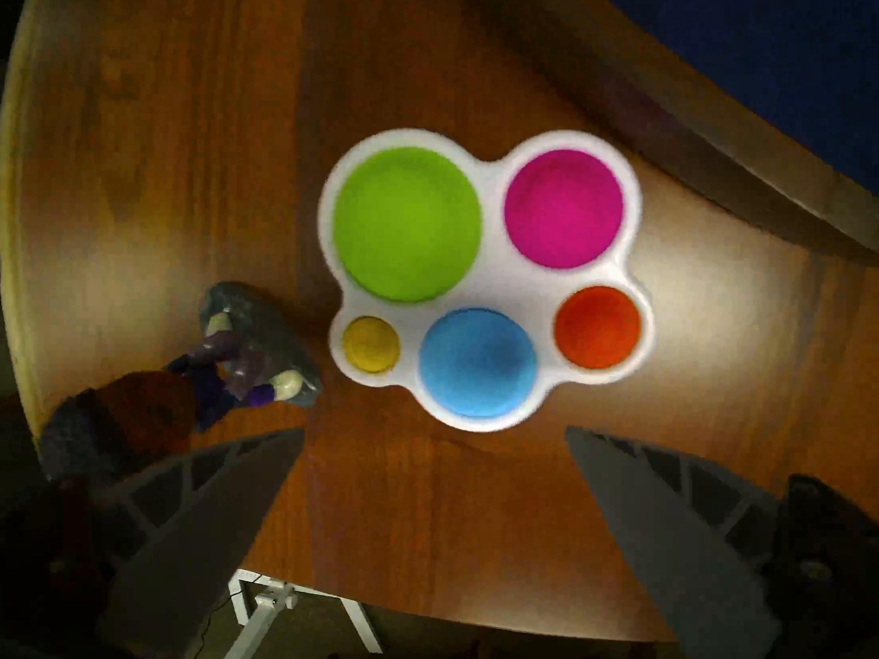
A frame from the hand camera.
Q1. How far should the jaws open to grab the popper?
A1. About 115 mm

Q2. distance camera the popper
A2. About 152 mm

